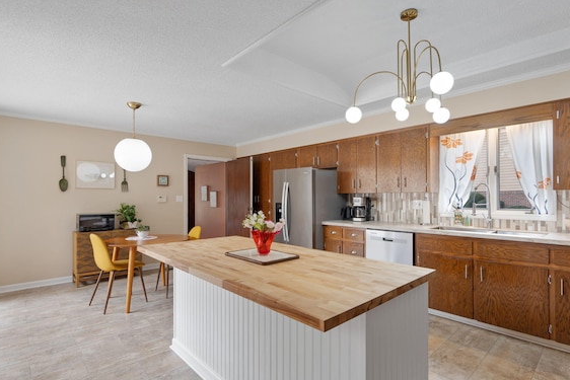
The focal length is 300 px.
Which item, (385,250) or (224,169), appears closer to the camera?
(385,250)

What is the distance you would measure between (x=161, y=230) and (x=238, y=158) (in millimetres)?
1903

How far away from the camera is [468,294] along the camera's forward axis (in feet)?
9.03

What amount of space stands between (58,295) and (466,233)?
187 inches

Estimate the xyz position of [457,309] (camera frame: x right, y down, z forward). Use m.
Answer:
(1.69, 1.17, 2.82)

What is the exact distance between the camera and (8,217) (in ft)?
13.1

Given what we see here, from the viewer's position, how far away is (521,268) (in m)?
2.44

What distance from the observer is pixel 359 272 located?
1504 millimetres

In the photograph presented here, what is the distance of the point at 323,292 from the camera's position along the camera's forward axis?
1187mm

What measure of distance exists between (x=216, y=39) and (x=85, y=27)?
831 mm

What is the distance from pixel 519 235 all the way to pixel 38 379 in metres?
3.89

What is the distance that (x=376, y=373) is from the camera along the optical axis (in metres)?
1.20

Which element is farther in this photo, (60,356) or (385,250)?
(385,250)

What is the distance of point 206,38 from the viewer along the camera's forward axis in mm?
2173

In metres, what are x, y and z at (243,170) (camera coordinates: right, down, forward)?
(-0.75, -0.35, 5.54)

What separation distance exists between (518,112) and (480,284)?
1.64 m

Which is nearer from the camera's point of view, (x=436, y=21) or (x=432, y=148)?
(x=436, y=21)

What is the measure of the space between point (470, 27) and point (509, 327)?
2.51 m

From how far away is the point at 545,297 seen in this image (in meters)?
2.33

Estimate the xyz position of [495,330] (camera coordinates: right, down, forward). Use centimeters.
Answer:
(190, 127, 259)

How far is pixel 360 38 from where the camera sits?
245cm

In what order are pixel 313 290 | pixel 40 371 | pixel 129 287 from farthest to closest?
1. pixel 129 287
2. pixel 40 371
3. pixel 313 290

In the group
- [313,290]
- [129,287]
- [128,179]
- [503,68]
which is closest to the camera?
[313,290]
